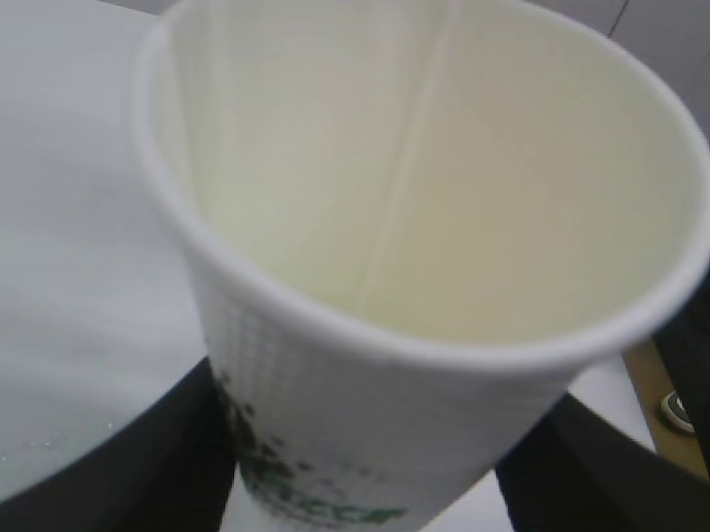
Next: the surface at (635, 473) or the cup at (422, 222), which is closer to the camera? the surface at (635, 473)
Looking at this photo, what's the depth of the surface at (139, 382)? 22.1 centimeters
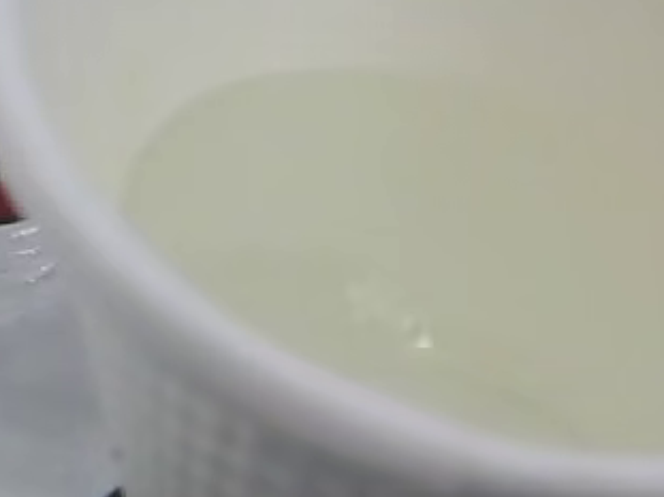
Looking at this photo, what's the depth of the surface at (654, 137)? 11.0 centimeters
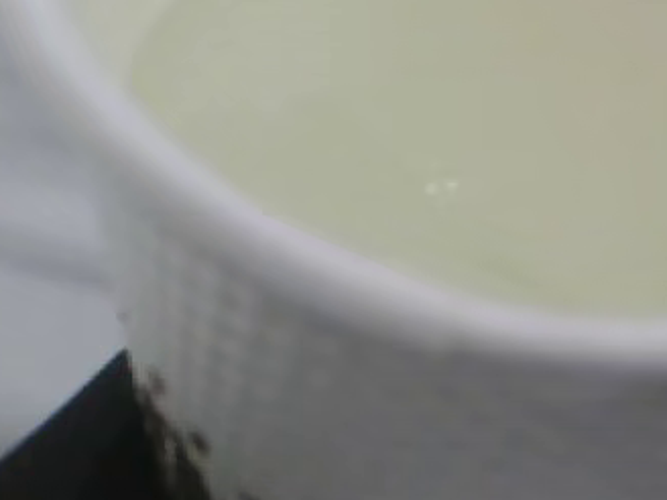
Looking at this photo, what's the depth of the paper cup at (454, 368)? 5.7 centimeters
